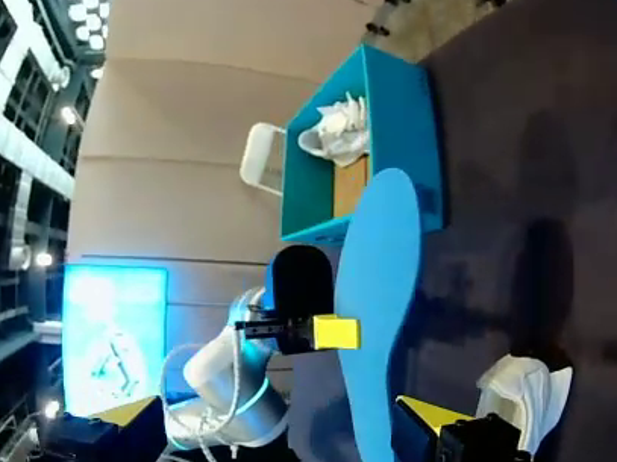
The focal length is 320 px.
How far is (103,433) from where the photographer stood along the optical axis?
0.06 meters

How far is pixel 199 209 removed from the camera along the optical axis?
1982 mm

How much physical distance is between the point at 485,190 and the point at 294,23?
206.8cm

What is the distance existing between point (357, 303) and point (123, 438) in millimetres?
186

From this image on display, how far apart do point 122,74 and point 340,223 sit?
85.81 inches

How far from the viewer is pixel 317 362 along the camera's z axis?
2.645 ft

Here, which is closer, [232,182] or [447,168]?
[447,168]

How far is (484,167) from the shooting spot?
1.324 feet

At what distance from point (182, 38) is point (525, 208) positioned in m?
2.28

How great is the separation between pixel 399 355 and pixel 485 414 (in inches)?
9.89

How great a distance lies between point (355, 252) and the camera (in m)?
0.24

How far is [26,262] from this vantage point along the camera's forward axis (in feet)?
12.43

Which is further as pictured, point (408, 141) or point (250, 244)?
point (250, 244)

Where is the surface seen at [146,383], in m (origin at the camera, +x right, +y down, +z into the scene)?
(-0.932, 0.856, 1.506)

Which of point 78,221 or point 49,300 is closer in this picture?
point 78,221

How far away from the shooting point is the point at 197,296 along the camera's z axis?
194.7cm

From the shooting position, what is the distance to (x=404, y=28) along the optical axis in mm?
1781

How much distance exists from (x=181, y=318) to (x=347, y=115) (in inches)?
69.09

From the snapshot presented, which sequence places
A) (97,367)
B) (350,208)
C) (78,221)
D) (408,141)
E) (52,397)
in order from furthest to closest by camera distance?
(52,397) → (78,221) → (97,367) → (350,208) → (408,141)

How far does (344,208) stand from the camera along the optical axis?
75.8cm

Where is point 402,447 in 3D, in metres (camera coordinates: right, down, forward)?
(0.038, 0.079, 0.096)

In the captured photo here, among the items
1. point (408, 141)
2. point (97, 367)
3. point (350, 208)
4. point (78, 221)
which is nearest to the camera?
point (408, 141)

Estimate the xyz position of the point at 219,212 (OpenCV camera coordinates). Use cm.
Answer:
(-58.0, -12.9, 203.6)
